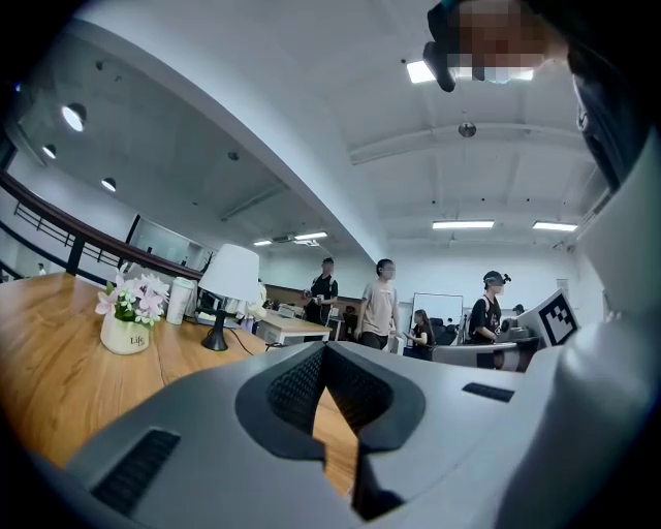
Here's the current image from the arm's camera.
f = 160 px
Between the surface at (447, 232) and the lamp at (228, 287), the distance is 4.53 meters.
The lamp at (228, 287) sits 0.42 meters from the camera.
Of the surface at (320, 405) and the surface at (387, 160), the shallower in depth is the surface at (320, 405).
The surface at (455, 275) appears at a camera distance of 3.29 meters.
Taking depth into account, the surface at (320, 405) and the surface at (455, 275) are 4.45 meters apart.
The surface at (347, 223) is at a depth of 2.26 meters.
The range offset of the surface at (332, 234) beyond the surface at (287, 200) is 0.88 meters.
